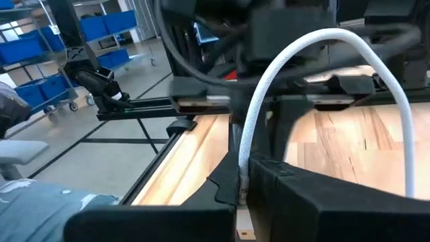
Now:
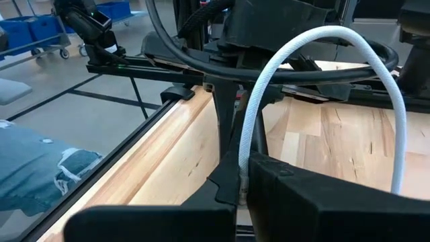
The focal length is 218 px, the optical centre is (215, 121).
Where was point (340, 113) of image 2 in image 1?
[332, 117]
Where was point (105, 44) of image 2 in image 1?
[111, 93]
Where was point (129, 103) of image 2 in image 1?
[139, 142]
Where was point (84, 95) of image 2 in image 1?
[97, 141]
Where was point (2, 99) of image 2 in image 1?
[22, 159]
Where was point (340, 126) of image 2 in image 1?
[334, 129]
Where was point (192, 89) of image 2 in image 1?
[194, 120]
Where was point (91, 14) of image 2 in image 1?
[97, 70]
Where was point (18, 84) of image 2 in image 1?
[35, 143]
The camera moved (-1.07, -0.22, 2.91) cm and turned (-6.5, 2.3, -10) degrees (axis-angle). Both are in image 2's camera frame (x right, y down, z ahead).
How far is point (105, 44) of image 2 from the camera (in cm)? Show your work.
In image 1: (111, 93)
Lens distortion: small
Without the rotation = (111, 93) rotated by (6.5, -2.3, 10) degrees = (106, 47)
Shift in y = 47 - 44 = 3 px, too small to triangulate
Estimated depth ≈ 48.3 cm
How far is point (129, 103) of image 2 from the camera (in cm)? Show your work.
In image 1: (139, 142)
Lens distortion: small
Without the rotation = (139, 142) rotated by (6.5, -2.3, 10) degrees = (129, 103)
Shift in x = 129 - 129 = 0 px, too small to triangulate
Estimated depth ≈ 184.4 cm
